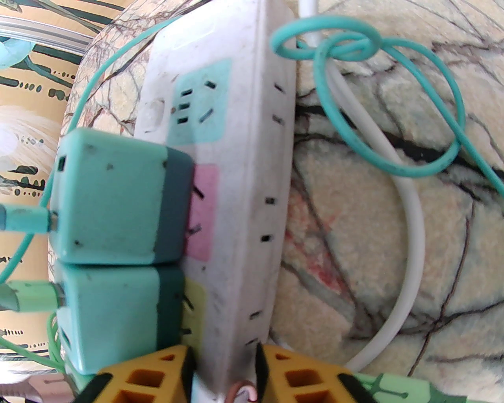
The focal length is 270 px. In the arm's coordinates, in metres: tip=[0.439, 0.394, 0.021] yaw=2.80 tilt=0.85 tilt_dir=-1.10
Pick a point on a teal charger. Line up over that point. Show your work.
Teal charger: pixel (121, 193)
Spot straight below the gripper: (233, 335)
Error right in the picture ≈ -0.013 m
Error up in the picture ≈ 0.051 m
Picture right, in the arm's axes = (cos(yaw), sin(yaw)) = (cos(2.80), sin(2.80)) = (-0.942, 0.335)
Picture up, in the arm's axes = (-sin(yaw), cos(yaw)) = (-0.335, -0.942)
Move = error right · picture right + error up · picture up = -0.013 · (-0.942, 0.335) + 0.051 · (-0.335, -0.942) = (-0.005, -0.052) m
Target = tip + move = (0.439, 0.394) + (-0.005, -0.052) = (0.434, 0.342) m
Length of the move = √((-0.005)² + (-0.052)²) = 0.052 m
Lined up to begin with (within 0.02 m)? 0.052 ≥ 0.02, so no
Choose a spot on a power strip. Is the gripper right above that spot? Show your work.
Power strip: pixel (217, 98)
Spot straight below the gripper: (233, 335)
Error right in the picture ≈ 0.000 m
Error up in the picture ≈ 0.086 m
Picture right, in the arm's axes = (cos(yaw), sin(yaw)) = (cos(2.80), sin(2.80)) = (-0.942, 0.335)
Picture up, in the arm's axes = (-sin(yaw), cos(yaw)) = (-0.335, -0.942)
Move = error right · picture right + error up · picture up = 0.000 · (-0.942, 0.335) + 0.086 · (-0.335, -0.942) = (-0.029, -0.081) m
Target = tip + move = (0.439, 0.394) + (-0.029, -0.081) = (0.410, 0.313) m
Length of the move = √((-0.029)² + (-0.081)²) = 0.086 m
Lined up (within 0.02 m)? 0.086 ≥ 0.02, so no
